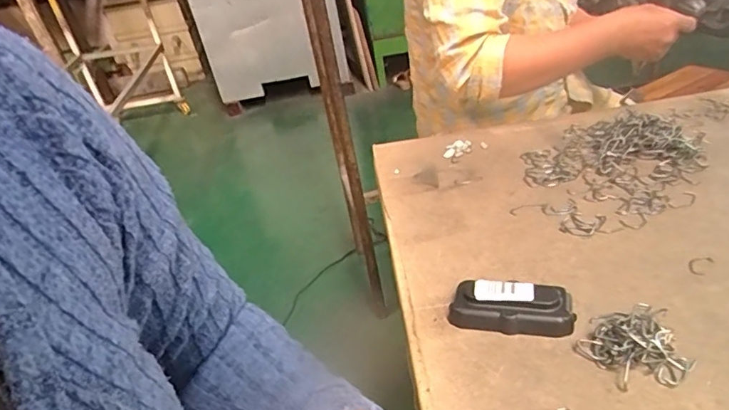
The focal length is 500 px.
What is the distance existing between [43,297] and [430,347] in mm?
324

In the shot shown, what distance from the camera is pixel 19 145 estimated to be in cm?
17.9

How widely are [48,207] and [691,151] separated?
0.712 metres

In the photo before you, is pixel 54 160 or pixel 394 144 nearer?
pixel 54 160

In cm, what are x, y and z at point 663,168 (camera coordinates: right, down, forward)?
(39.2, -4.8, 62.5)

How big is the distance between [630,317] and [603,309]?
1.11 inches

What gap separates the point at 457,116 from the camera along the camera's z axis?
2.897 ft

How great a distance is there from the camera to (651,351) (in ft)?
1.227

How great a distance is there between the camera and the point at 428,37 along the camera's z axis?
2.796 ft

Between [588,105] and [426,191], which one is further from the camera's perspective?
[588,105]

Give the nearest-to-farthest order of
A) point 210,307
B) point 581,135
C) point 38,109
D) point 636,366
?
point 38,109 → point 210,307 → point 636,366 → point 581,135

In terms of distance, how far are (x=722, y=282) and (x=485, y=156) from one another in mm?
360

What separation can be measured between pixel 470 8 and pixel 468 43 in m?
0.054

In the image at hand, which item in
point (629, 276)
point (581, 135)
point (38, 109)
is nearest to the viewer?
point (38, 109)

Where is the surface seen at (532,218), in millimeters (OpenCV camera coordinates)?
(200, 16, 575)

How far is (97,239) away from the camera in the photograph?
0.640 feet

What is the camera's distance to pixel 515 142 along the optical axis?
74.7cm

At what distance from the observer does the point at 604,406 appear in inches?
13.82

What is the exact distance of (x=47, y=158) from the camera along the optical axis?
186mm

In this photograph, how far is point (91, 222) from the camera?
19.5cm

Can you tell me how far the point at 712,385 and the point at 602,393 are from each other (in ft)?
0.281

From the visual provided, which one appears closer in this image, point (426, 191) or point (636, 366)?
point (636, 366)

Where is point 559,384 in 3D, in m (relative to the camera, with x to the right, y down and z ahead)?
(0.155, 0.142, 0.374)
